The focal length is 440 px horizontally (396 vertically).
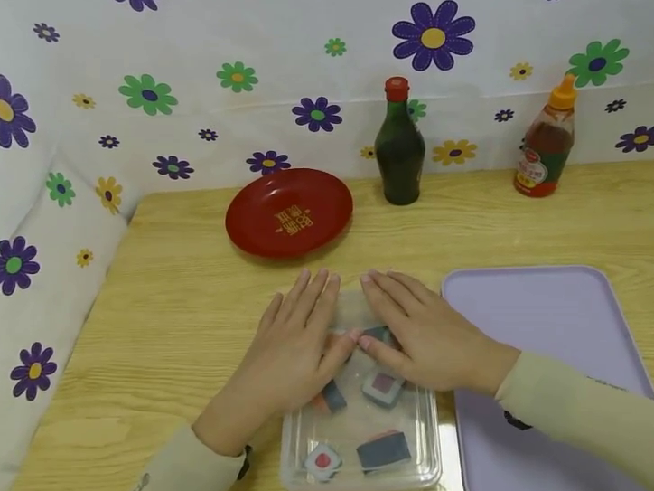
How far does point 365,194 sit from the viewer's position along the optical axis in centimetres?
72.5

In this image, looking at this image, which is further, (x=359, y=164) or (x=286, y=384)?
(x=359, y=164)

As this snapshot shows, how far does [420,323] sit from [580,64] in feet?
1.33

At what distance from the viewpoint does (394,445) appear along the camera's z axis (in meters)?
0.48

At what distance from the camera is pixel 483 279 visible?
0.57 m

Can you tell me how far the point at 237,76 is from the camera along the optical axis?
1.927 feet

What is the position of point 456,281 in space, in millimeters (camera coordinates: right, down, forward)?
(171, 52, 575)

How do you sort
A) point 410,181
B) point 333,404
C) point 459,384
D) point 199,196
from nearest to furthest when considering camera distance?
point 459,384 → point 333,404 → point 410,181 → point 199,196

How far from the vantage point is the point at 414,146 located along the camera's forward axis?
602 mm

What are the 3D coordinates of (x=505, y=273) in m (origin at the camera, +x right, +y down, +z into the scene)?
(0.233, 0.041, 0.564)

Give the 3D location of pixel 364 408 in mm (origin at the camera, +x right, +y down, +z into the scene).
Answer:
(44, 205, 519)

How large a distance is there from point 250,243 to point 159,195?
0.23 m

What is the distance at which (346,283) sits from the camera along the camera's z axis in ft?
2.06

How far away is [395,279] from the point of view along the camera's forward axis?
0.52 meters

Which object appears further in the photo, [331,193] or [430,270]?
[331,193]

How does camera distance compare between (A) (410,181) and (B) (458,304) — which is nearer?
(B) (458,304)

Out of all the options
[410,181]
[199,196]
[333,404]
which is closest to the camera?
[333,404]

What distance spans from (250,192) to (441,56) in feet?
1.24

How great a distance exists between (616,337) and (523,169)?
0.28m

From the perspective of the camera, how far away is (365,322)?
608 mm

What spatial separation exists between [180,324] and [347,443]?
29.2 centimetres

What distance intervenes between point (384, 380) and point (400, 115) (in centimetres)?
36.5

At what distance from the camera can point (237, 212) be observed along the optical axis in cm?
73.0
